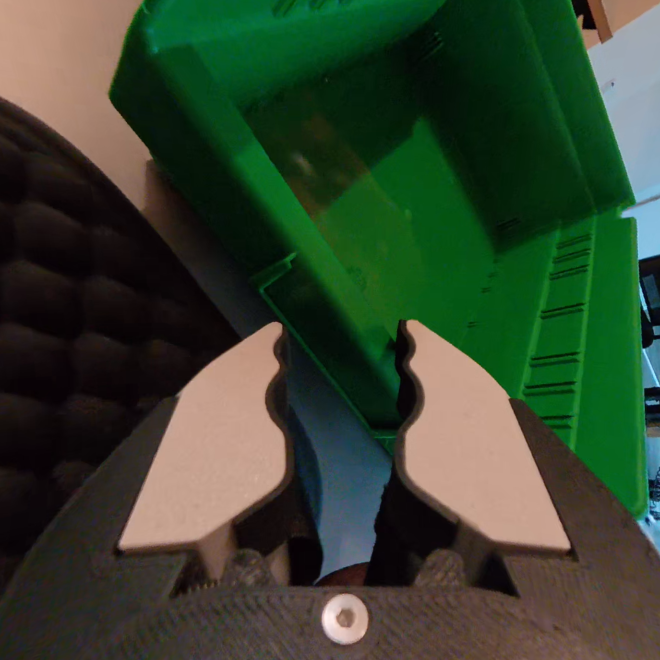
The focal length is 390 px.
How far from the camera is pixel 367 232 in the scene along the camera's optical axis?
0.728 ft

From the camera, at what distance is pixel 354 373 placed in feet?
0.47

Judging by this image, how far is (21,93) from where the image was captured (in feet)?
0.41

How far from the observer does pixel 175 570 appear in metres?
0.06

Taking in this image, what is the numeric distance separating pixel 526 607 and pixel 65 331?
11.3 centimetres

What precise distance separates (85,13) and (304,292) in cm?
12.5

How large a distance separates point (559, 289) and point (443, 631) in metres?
0.26

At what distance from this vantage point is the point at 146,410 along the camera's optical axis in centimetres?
10.9

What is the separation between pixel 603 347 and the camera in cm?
20.1

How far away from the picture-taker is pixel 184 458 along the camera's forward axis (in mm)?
76

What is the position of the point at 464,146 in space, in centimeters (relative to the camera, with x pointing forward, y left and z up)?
(32.3, -11.2, 14.9)

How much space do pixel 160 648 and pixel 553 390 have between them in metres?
0.20

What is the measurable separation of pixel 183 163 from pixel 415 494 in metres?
0.11

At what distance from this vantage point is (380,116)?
0.26 meters

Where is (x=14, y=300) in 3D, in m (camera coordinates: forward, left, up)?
(0.096, 0.074, 0.007)

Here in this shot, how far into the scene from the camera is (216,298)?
153mm

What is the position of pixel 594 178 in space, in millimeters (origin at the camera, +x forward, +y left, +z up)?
(298, -206, 116)
